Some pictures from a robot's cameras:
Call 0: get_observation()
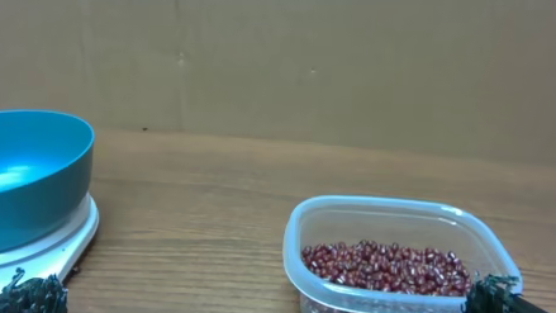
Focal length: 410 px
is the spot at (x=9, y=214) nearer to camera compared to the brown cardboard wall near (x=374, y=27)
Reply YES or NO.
YES
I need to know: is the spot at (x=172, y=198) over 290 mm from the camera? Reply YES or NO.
YES
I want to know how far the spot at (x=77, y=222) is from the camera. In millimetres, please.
360
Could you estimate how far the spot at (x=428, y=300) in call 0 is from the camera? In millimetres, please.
251
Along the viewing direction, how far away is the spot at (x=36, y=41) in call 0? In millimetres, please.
592
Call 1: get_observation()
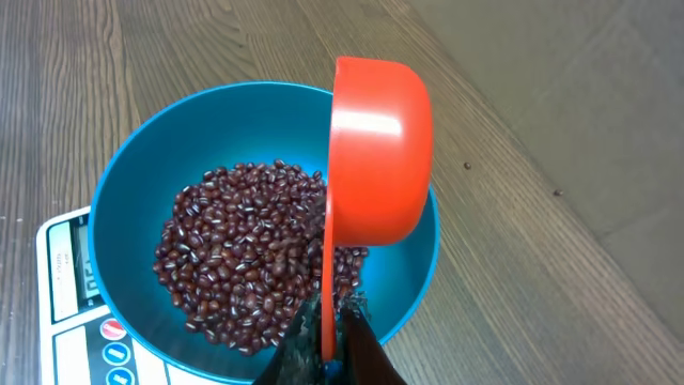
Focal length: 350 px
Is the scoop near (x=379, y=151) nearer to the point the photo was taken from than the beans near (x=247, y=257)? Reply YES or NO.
YES
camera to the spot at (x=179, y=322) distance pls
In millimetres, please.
175
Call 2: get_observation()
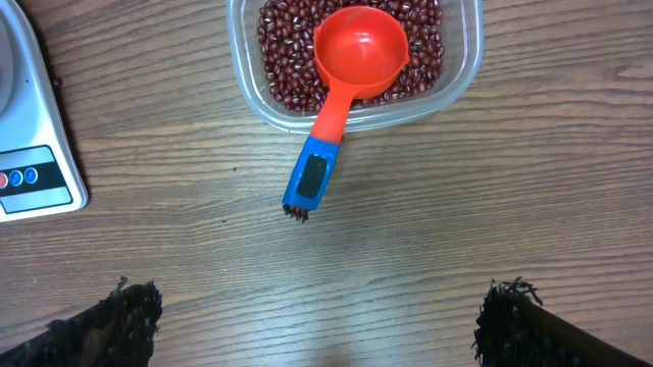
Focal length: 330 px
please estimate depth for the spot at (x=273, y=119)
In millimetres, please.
219
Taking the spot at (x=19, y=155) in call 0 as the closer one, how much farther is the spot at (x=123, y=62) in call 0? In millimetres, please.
194
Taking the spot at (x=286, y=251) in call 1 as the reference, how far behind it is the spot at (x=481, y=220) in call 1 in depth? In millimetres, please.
108
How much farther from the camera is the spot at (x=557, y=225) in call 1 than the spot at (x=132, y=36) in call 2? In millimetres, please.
48
